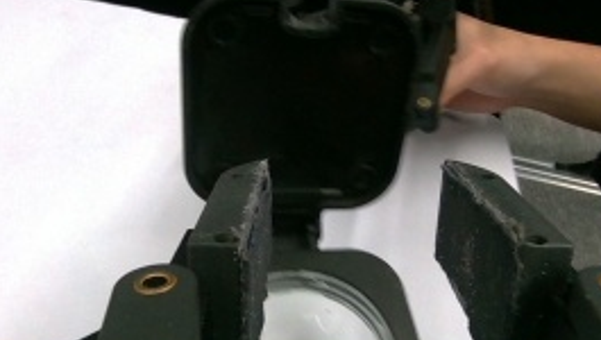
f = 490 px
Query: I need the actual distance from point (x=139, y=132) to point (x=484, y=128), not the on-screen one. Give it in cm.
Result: The distance is about 25.3 cm.
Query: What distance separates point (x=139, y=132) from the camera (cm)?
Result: That's 33.6 cm.
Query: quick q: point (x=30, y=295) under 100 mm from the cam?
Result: No
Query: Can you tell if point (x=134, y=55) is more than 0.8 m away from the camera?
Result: No
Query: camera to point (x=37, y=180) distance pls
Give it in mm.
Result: Depth: 297 mm.
